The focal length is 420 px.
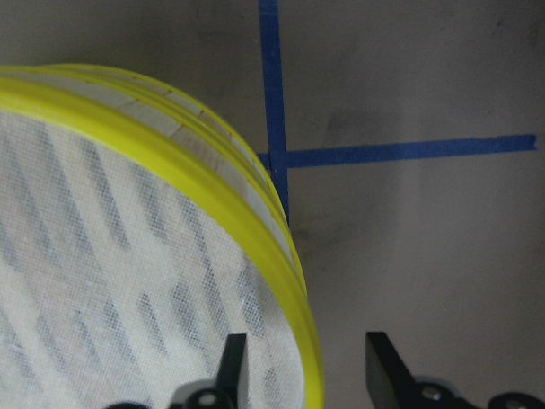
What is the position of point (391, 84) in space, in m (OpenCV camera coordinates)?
(0.067, -0.067, 0.232)

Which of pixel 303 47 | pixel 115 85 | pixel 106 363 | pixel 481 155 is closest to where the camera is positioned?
pixel 115 85

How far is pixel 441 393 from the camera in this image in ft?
0.360

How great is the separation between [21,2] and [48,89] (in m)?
0.136

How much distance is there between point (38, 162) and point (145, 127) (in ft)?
0.208

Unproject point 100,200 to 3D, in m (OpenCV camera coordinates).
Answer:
(-0.066, -0.001, 0.159)

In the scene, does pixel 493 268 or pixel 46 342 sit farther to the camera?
pixel 493 268

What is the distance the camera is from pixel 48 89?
4.45 inches

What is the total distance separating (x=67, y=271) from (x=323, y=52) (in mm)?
165

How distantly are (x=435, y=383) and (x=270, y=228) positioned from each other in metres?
0.065

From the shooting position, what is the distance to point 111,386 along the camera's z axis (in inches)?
7.24

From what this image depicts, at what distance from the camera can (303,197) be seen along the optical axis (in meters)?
0.251

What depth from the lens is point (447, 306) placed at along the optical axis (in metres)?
0.283

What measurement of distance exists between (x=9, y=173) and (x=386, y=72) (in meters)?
0.188

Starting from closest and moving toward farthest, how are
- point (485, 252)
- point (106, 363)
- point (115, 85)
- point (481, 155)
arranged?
point (115, 85) < point (106, 363) < point (481, 155) < point (485, 252)

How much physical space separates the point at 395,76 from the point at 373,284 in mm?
132

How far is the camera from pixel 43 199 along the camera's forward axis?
0.159 m

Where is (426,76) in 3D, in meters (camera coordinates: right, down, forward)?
(0.087, -0.072, 0.232)

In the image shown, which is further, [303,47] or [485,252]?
[485,252]

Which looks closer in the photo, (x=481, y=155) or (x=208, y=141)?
(x=208, y=141)

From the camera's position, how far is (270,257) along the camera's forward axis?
0.417 feet

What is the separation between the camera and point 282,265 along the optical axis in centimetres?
13.0

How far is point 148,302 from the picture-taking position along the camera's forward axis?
0.567 ft
